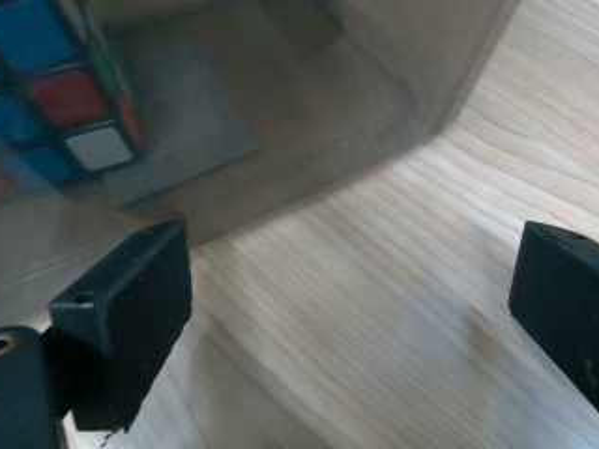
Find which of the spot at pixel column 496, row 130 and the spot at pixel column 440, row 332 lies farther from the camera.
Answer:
The spot at pixel column 496, row 130
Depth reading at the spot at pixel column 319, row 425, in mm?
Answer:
Approx. 97 mm
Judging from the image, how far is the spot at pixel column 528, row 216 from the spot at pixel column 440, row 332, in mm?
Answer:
Approx. 50 mm
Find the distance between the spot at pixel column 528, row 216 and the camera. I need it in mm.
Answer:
Approx. 125 mm
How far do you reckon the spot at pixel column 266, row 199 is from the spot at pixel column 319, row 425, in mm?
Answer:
Approx. 62 mm
